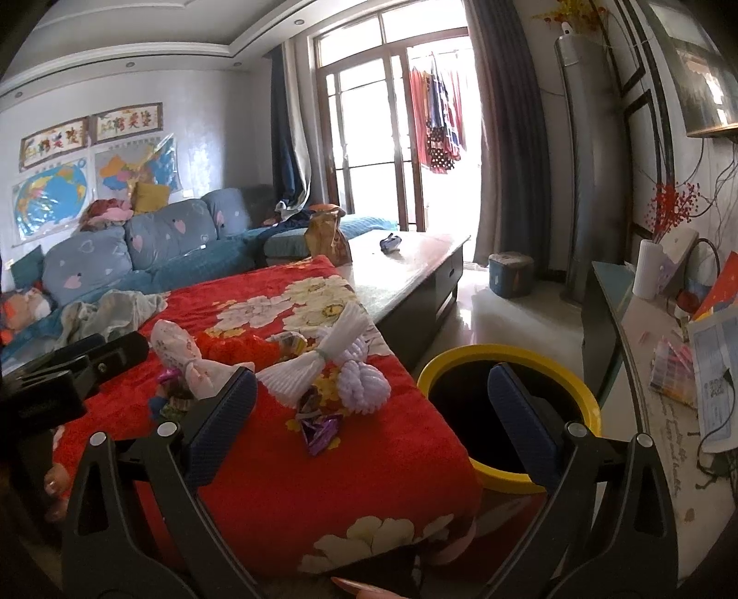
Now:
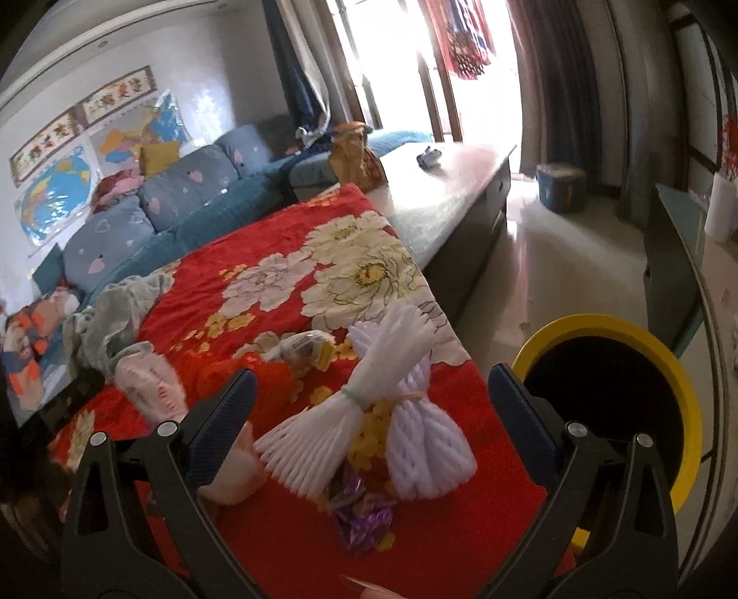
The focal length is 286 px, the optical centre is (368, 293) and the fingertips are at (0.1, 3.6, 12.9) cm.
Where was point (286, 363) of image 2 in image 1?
[276, 343]
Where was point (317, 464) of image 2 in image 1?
[296, 380]
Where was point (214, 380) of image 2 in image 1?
[223, 350]
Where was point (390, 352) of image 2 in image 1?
[343, 327]
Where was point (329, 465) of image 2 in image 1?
[303, 382]
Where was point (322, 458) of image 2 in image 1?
[299, 378]
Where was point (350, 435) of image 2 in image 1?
[317, 369]
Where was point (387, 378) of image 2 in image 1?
[340, 342]
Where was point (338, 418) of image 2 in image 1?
[310, 361]
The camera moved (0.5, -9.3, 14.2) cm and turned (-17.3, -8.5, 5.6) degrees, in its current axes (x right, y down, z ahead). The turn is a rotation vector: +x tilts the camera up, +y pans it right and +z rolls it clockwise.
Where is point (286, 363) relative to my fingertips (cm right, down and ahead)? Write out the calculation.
Same point in image 1: (276, 343)
Lens distortion: small
Without the rotation = (276, 343) rotated by (17.3, 8.5, -5.6) degrees = (323, 262)
Shift in y = 262 − 363 = -101 px
Pixels from centre = 262 − 293 = -31 px
Depth = (focal length × move down − pixels from centre × move ahead) ÷ shift = (286 × (-9.3) − (-31) × 14.2) ÷ (-101) = (-2659.8 − (-440.2)) ÷ (-101) = -2219.6 ÷ (-101) = 22.0 cm
Right of the camera ≈ -6.7 cm
Down from the camera ≈ 5.7 cm
Offset = (right, down, depth) − fingertips = (-6.7, 5.7, 22.0) − (0.1, 3.6, 12.9) = (-6.8, 2.1, 9.1) cm
Between the fingers? no
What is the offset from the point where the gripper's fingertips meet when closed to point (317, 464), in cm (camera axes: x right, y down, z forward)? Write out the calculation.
Same point in image 1: (296, 380)
Lens distortion: too large to triangulate
Depth ≈ 14.3 cm
Right of the camera ≈ -3.0 cm
Down from the camera ≈ 10.0 cm
Offset = (right, down, depth) − fingertips = (-3.0, 10.0, 14.3) − (0.1, 3.6, 12.9) = (-3.1, 6.4, 1.4) cm
Between the fingers? no
